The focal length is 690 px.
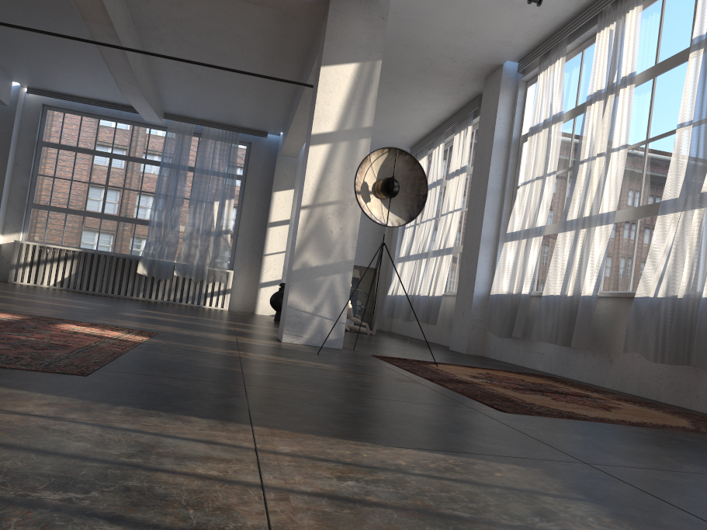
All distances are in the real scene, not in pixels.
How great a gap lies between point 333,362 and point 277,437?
2918mm

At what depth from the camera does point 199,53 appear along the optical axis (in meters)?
10.8

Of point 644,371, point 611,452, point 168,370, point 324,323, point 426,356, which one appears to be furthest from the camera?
point 426,356

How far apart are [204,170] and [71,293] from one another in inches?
159

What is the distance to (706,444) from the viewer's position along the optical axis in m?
3.10

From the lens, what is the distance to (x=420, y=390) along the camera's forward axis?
12.6 ft

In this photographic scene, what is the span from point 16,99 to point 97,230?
298cm

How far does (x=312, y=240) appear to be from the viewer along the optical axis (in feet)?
21.9

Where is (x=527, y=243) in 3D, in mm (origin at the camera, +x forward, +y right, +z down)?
(8018, 2053, -257)

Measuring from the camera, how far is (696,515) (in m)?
1.70

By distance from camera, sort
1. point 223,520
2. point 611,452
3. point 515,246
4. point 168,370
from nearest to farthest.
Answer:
point 223,520, point 611,452, point 168,370, point 515,246

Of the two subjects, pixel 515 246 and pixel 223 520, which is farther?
pixel 515 246

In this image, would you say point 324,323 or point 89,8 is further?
point 89,8

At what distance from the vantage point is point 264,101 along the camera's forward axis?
1288 cm

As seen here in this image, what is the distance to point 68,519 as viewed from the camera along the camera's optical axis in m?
1.17

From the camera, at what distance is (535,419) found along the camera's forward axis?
10.6 feet

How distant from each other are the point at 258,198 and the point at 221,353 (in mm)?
11160

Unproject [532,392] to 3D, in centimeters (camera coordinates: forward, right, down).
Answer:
(459, 122, 86)

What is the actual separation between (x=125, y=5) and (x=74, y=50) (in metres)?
2.81

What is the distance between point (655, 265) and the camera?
17.5 feet

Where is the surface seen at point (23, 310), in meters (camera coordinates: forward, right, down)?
(6.36, -2.96, 0.41)

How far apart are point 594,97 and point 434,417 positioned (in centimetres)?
527

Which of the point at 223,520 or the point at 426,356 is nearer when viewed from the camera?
the point at 223,520
